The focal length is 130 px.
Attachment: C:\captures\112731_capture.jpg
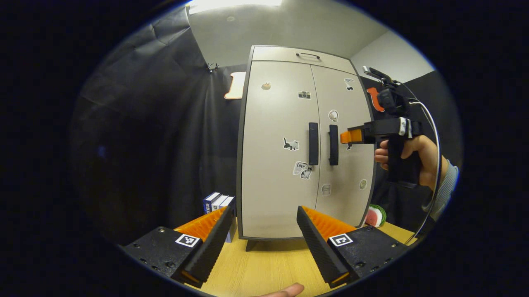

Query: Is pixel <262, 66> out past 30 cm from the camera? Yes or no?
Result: yes
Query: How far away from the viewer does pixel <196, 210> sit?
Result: ~73.3 cm
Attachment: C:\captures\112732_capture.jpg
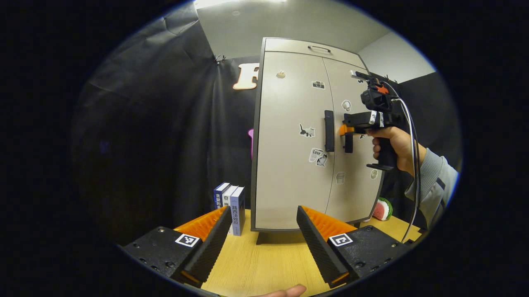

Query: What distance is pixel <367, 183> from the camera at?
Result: ~36.2 cm
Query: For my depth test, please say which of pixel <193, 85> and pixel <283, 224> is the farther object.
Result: pixel <193, 85>
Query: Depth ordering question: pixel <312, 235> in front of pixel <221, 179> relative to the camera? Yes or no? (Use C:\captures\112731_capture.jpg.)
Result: yes
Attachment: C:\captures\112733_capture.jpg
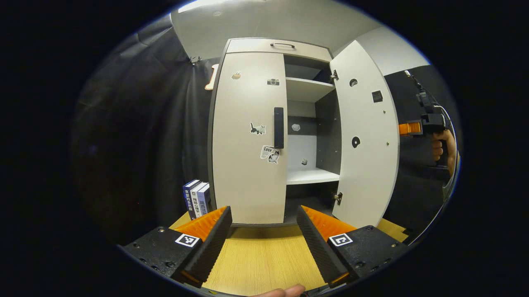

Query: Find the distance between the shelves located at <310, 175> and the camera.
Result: ~52.8 cm
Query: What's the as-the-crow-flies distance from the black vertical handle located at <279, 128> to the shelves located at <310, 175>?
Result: ~28.8 cm
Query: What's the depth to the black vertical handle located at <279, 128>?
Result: ~38.2 cm
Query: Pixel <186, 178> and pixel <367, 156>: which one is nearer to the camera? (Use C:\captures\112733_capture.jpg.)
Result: pixel <367, 156>
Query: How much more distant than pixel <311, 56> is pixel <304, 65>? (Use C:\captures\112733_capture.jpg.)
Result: ~8.7 cm
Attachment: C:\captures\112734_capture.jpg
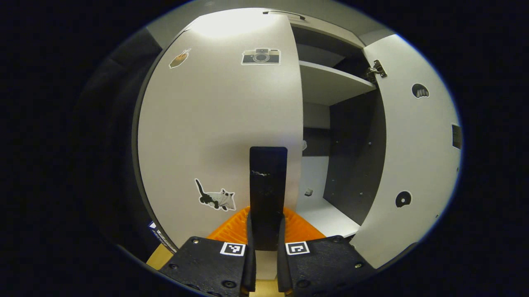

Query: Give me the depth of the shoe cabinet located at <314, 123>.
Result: ~48.2 cm
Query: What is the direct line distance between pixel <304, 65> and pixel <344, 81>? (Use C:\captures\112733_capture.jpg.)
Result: ~23.2 cm
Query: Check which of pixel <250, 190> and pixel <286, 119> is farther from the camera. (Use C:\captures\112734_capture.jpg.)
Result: pixel <286, 119>
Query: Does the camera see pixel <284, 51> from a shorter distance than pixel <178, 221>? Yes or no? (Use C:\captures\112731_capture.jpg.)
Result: yes
